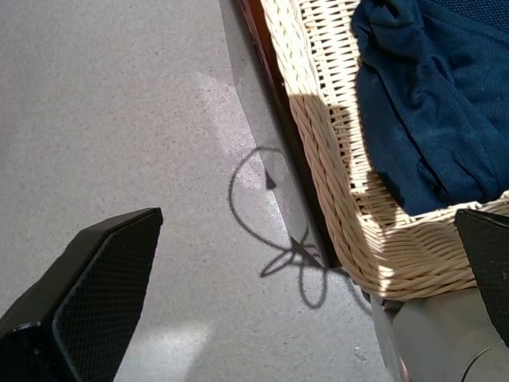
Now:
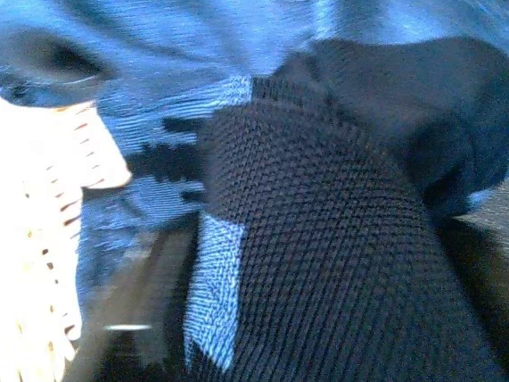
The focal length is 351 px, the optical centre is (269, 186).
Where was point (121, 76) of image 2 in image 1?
out of view
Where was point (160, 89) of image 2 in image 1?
out of view
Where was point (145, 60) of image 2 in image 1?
out of view
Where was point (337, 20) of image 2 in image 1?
out of view
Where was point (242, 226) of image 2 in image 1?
out of view
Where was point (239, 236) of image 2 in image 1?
out of view
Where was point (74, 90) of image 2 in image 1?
out of view
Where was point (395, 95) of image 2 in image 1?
out of view
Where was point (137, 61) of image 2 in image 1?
out of view
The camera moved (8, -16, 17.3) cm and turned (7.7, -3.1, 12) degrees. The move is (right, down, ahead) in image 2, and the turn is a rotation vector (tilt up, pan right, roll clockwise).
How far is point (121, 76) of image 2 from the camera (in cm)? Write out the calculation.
In image 1: out of view, so can't triangulate
Depth ≈ 12.2 cm
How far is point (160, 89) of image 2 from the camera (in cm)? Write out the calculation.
In image 1: out of view, so can't triangulate
Depth ≈ 11.9 cm
